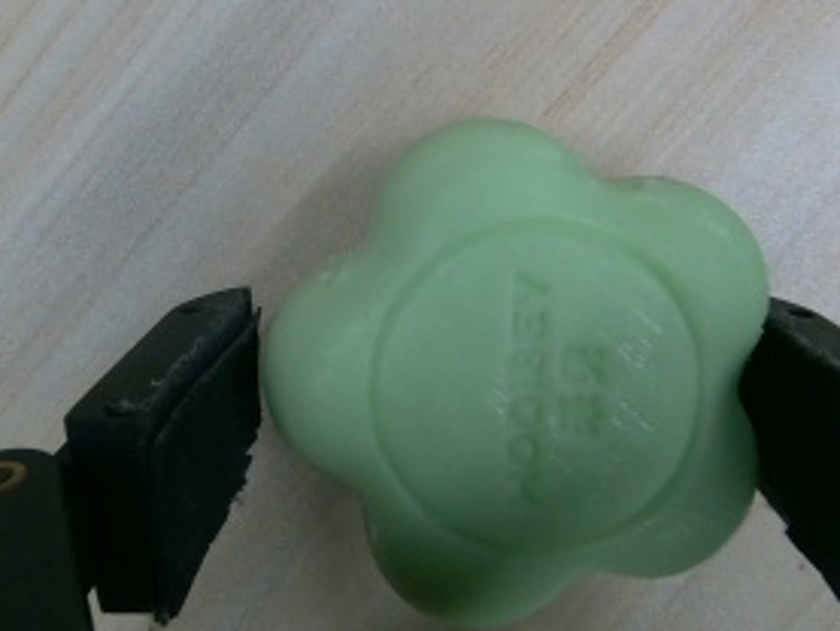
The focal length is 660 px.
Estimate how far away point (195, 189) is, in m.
0.11
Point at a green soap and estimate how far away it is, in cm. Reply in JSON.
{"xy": [504, 356], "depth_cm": 7.0}
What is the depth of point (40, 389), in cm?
11.1
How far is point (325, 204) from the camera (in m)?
0.11
